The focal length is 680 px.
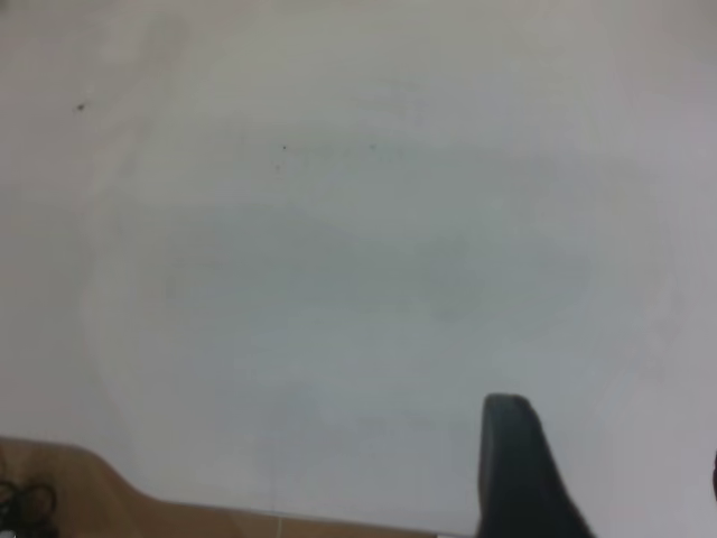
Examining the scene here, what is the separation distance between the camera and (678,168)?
1.617 ft

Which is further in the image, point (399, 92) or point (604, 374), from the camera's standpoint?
point (399, 92)

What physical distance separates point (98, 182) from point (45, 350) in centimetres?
12.7

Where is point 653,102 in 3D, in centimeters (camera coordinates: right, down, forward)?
(22.6, -13.0, 51.7)

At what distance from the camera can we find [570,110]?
515 millimetres

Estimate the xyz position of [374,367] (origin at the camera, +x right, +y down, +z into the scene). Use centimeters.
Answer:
(1.4, 5.9, 43.5)

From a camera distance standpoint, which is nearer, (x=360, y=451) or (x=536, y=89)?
(x=360, y=451)

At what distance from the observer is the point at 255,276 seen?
46.2cm

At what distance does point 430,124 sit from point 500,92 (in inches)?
2.42

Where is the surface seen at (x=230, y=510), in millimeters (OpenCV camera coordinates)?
(-71, 138, 402)

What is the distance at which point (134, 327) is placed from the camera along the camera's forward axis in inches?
17.62

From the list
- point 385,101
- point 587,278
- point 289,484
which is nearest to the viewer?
point 289,484

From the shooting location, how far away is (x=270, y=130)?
51.1cm

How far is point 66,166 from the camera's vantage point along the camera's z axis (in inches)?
19.65

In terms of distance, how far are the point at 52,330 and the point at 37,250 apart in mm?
61

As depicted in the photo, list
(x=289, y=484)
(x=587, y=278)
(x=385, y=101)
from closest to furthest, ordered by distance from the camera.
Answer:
(x=289, y=484)
(x=587, y=278)
(x=385, y=101)

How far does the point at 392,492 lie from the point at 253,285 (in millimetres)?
161

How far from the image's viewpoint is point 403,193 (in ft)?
1.600

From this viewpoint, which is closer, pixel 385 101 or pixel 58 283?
pixel 58 283

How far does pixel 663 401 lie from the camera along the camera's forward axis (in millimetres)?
425

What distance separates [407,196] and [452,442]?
0.174m

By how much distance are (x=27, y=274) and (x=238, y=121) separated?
0.183m

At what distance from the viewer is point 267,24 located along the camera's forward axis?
0.553 m
